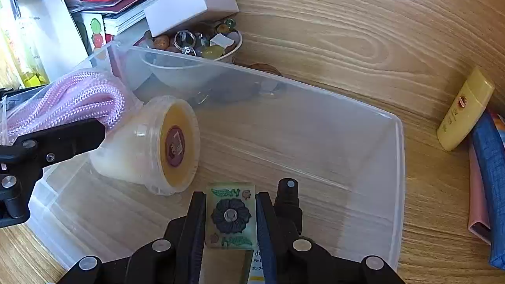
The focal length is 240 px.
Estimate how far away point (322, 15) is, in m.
0.215
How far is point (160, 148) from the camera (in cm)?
13.9
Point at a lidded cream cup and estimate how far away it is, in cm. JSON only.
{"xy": [153, 150], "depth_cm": 13.6}
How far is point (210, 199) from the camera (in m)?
0.118
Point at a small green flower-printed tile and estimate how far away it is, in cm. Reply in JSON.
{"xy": [231, 216], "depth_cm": 11.3}
